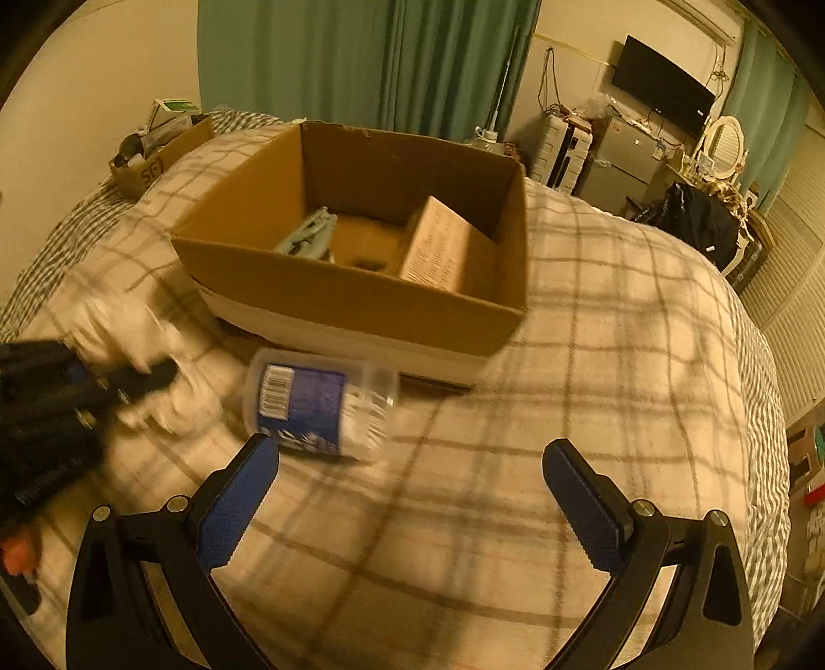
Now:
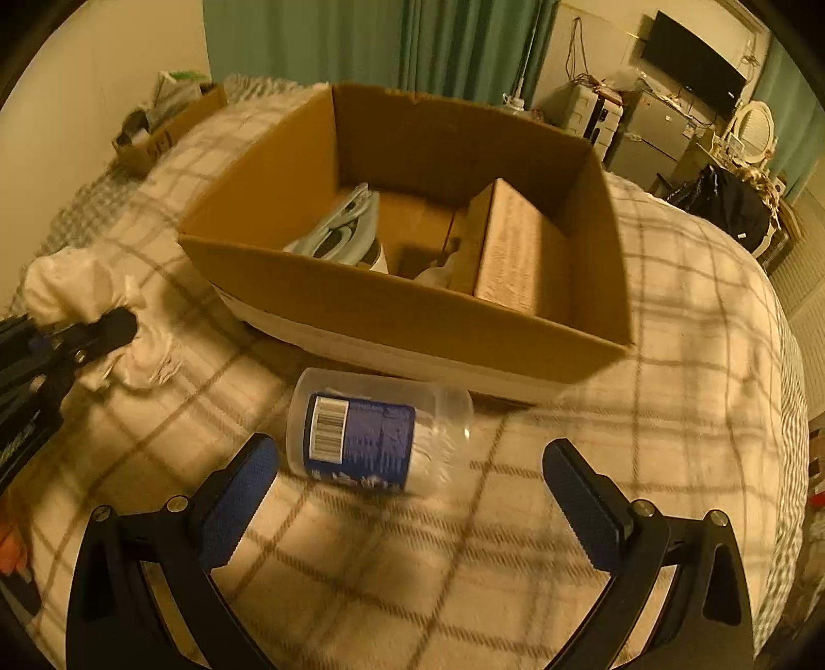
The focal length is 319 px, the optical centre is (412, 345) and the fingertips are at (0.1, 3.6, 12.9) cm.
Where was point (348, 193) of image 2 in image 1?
[311, 215]
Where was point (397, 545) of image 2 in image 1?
[334, 503]
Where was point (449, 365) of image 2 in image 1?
[380, 342]
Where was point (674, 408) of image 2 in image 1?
[608, 386]
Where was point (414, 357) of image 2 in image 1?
[350, 335]
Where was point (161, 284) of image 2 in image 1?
[153, 285]
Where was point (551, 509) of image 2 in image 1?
[478, 475]
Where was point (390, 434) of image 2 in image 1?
[325, 394]
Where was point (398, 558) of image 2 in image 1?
[334, 514]
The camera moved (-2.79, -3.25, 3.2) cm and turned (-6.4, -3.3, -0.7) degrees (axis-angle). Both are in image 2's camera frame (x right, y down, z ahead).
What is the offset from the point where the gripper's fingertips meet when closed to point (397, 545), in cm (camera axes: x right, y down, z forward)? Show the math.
Match in image 1: (334, 503)
Lens distortion: too large to triangulate
Depth: about 14.1 cm
Right of the camera: about -0.7 cm
Down from the camera: about 10.3 cm
Offset = (right, down, depth) - fingertips = (-0.7, 10.3, 14.1) - (0.1, 3.6, 12.9) = (-0.8, 6.7, 1.2) cm
Between the fingers? no
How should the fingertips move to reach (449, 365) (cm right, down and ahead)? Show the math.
Match in image 1: (380, 342)
Lens distortion: small
Without the rotation = (380, 342) rotated by (6.4, 3.3, 0.7) degrees = (399, 306)
Disparity in y = 306 - 365 = -59 px
Pixels from centre = 306 - 345 = -39 px
Depth = (focal length * move down - pixels from centre * move ahead) / disparity = (319 * (-3.25) - (-39) * 3.2) / (-59) = (-1036.75 - (-124.8)) / (-59) = -911.95 / (-59) = 15.5 cm
Right of the camera = (x - centre x) * depth / focal length = (449 - 412) * 15.5 / 319 = 1.8 cm
Down from the camera = (y - centre y) * depth / focal length = (365 - 345) * 15.5 / 319 = 1.0 cm
Offset = (right, down, depth) - fingertips = (1.8, 1.0, 15.5) - (0.1, 3.6, 12.9) = (1.7, -2.6, 2.6) cm
Between the fingers? no
